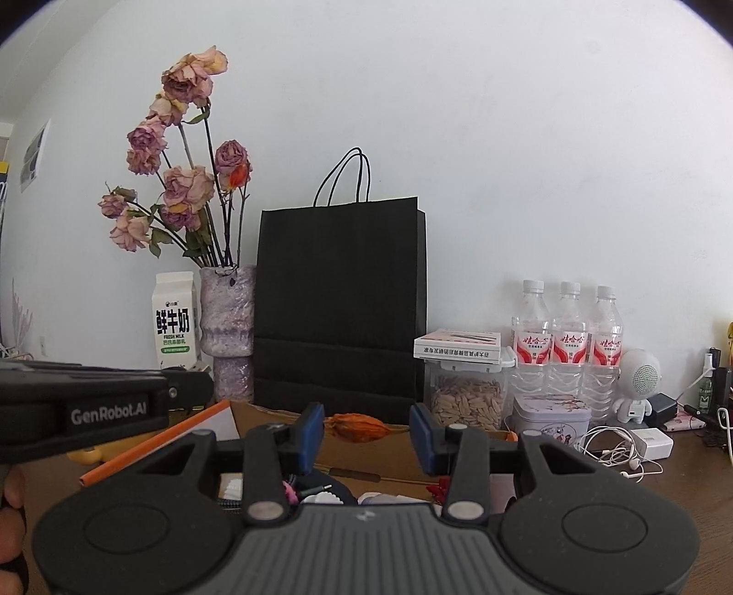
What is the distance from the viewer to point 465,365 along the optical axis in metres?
0.403

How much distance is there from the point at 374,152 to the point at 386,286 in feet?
0.868

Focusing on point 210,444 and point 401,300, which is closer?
point 210,444

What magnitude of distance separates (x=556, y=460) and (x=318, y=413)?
80 millimetres

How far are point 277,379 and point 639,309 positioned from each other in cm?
60.6

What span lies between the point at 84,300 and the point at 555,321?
1256 millimetres

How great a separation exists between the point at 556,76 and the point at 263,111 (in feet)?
1.901

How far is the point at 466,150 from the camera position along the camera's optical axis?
1.595 ft

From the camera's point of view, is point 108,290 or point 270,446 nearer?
point 270,446

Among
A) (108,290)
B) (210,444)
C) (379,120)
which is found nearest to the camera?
(210,444)

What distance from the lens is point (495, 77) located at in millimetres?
448

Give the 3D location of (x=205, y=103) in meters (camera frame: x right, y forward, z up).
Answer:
(-0.209, 0.330, 0.293)

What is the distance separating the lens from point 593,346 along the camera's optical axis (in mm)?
430

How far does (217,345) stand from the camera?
0.512m

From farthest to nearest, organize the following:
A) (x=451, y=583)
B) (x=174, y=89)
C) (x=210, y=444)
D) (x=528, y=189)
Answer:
(x=528, y=189) > (x=174, y=89) > (x=210, y=444) > (x=451, y=583)

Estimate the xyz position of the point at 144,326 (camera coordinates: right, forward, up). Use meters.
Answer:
(-0.562, 0.730, 0.012)

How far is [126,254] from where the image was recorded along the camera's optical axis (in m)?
0.726

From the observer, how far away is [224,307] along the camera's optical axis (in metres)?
0.504

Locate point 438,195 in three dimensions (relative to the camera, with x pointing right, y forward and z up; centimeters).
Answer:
(11.3, 51.0, 21.8)

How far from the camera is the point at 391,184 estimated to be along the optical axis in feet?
1.732

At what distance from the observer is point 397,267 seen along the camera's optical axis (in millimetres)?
427

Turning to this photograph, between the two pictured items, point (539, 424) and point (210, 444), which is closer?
point (210, 444)

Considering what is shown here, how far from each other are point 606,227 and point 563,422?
1.062ft
